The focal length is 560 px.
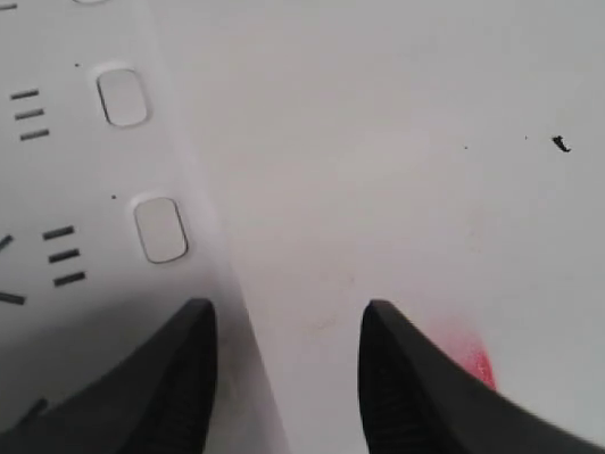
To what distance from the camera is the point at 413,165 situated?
0.209 metres

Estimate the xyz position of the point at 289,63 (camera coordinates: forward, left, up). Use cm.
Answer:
(21.0, 0.5, 6.2)

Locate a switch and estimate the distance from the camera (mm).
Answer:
(159, 230), 153 mm

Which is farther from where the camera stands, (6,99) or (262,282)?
(262,282)

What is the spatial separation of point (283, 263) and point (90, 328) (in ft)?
0.221

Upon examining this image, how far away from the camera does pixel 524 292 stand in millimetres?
203

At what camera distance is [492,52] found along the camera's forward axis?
23.1 centimetres

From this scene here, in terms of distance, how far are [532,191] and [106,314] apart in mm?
159

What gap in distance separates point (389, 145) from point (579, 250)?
80 mm

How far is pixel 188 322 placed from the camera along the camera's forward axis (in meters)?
0.110

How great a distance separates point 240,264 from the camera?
184mm

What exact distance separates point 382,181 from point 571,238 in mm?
74

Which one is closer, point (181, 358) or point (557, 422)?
point (181, 358)

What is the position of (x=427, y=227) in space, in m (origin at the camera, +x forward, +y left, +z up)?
(0.203, -0.044, 0.000)

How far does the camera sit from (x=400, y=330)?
0.106 meters

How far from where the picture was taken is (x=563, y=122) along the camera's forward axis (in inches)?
8.98

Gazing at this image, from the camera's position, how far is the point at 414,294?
194 millimetres

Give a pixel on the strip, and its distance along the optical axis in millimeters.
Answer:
(22, 189), 148 millimeters

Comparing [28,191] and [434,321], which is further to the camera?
[434,321]
